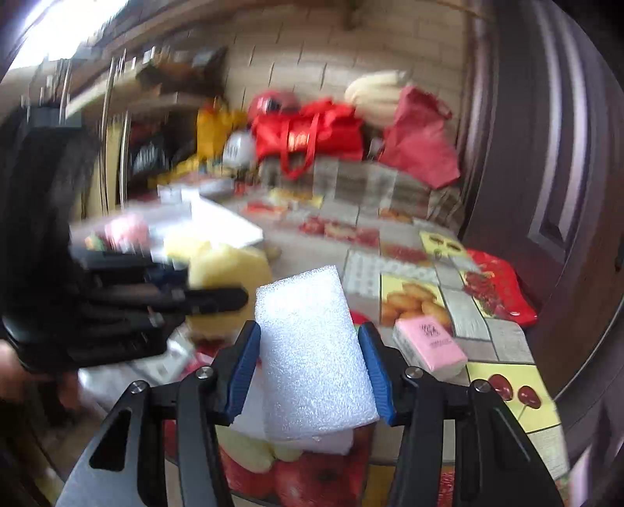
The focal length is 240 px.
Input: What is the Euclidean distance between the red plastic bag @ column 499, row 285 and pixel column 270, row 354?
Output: From the red plastic bag @ column 499, row 285 to pixel column 270, row 354 it is 714 millimetres.
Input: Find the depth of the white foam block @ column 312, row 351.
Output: From the viewpoint of this photo, the white foam block @ column 312, row 351 is 105 millimetres away.
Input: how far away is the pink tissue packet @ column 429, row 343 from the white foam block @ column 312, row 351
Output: The real-world distance between the white foam block @ column 312, row 351 and the pink tissue packet @ column 429, row 343 is approximately 144 millimetres.
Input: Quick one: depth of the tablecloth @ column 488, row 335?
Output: The z-distance from the camera to the tablecloth @ column 488, row 335 is 236 millimetres.
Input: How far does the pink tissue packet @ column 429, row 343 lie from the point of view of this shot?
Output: In this image, the depth of the pink tissue packet @ column 429, row 343 is roughly 193 millimetres.
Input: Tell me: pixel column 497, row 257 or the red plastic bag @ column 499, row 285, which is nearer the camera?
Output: Depth-wise, of pixel column 497, row 257 and the red plastic bag @ column 499, row 285, the nearer is the red plastic bag @ column 499, row 285.
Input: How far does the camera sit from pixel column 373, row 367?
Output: Pixel column 373, row 367 is at a depth of 87 millimetres.
